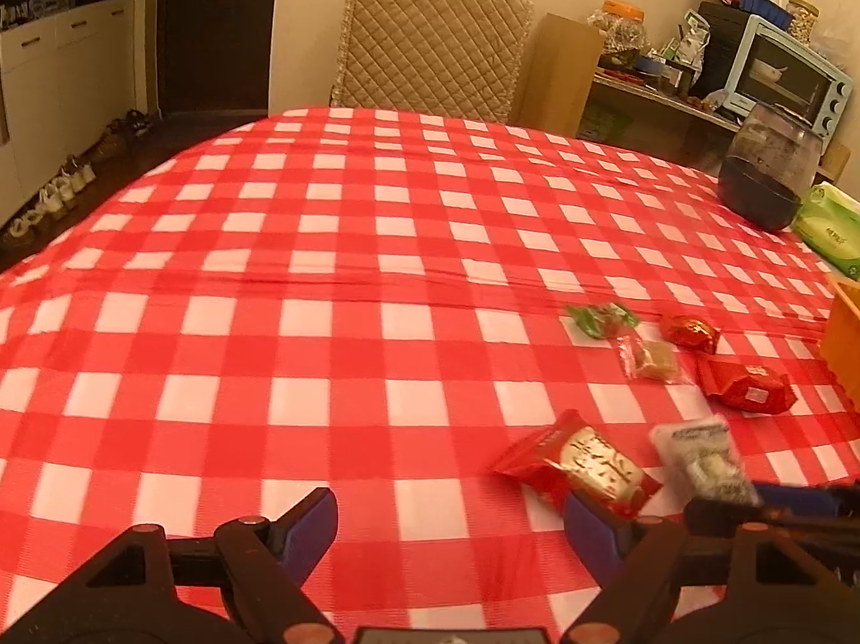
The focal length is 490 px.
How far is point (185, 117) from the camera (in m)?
2.343
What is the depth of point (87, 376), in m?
0.199
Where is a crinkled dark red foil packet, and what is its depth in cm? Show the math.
Pixel: (561, 459)
Opposite edges: (552, 503), (606, 441)
Size in the image = sqrt((606 - 552)^2 + (503 - 441)^2) = 82 px
Actual size: about 3.4 cm
Distance from the camera = focal length * actual size / size in the image = 490 * 3.4 / 82 = 20.3 cm
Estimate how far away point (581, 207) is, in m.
0.421
